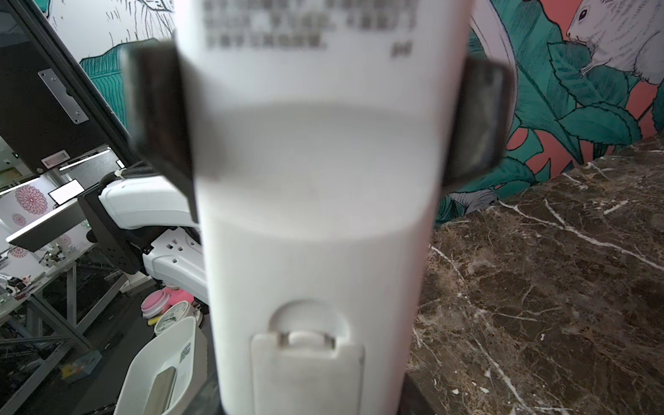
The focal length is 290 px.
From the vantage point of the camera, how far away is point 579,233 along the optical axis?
47.3 cm

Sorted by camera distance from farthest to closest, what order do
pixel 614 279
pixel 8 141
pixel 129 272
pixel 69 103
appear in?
pixel 69 103
pixel 8 141
pixel 614 279
pixel 129 272

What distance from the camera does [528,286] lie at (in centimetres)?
43.5

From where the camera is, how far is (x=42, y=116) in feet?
1.850

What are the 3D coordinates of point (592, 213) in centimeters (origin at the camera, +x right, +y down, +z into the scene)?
(40.6, 1.1, 49.3)

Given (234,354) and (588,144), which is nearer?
(234,354)

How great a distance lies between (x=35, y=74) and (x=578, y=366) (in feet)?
3.312

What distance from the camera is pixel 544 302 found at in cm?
40.4

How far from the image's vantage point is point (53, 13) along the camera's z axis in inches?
18.72

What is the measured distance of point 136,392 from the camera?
20.08 inches

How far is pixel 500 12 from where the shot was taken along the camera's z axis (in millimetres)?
541

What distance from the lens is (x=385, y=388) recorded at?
62 mm

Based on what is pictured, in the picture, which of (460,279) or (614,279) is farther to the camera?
(460,279)

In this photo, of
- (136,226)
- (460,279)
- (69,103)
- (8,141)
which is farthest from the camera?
(69,103)

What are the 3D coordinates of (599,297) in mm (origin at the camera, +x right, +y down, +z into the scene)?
(327, 104, 383)

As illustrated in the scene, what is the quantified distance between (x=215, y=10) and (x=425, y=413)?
0.089 metres

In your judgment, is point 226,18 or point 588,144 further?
point 588,144

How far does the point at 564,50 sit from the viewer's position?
57.6 cm

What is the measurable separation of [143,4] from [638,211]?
84.7 centimetres

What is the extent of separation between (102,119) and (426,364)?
27.43 inches

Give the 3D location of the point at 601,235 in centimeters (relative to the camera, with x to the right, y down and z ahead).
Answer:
(38.9, 3.9, 45.5)

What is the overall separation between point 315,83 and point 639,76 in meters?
0.828

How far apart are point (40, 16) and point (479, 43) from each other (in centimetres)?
78.3
